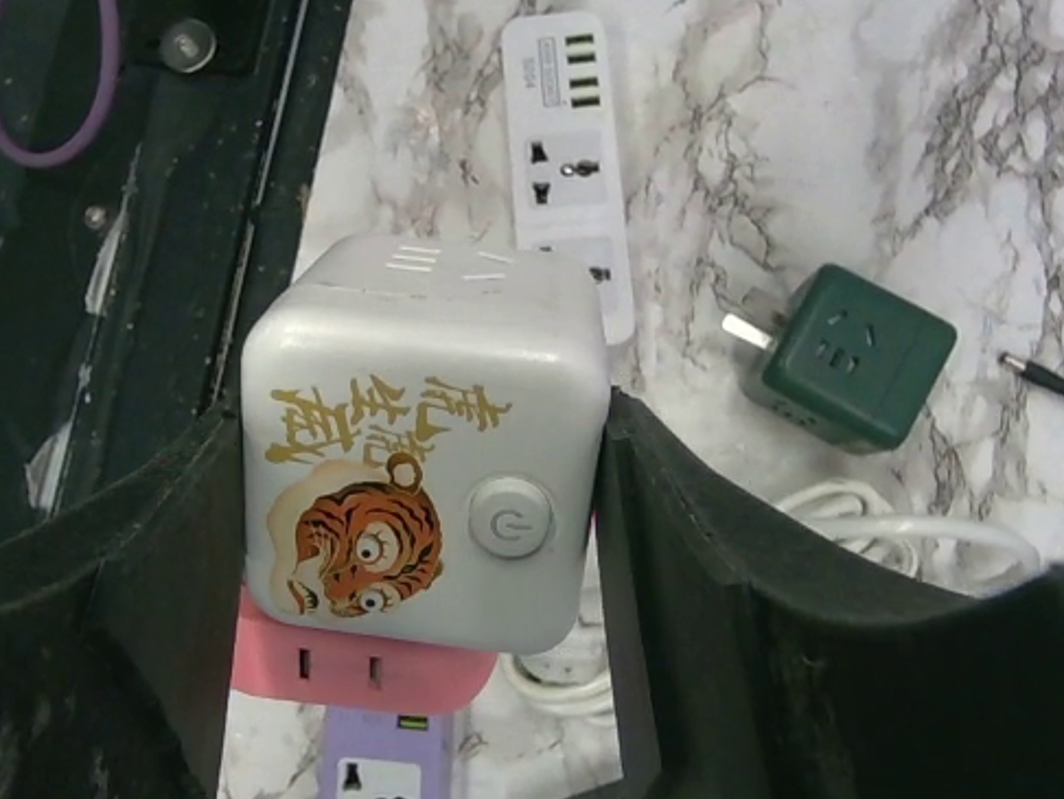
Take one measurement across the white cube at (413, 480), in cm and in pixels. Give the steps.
Physical size ≈ 7.2 cm
Edge pixels: (395, 638), (441, 243)
Size in the image = sqrt((441 - 395)^2 + (638 - 243)^2) = 398 px
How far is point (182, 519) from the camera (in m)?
0.097
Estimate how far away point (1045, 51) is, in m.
0.400
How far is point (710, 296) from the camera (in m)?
0.395
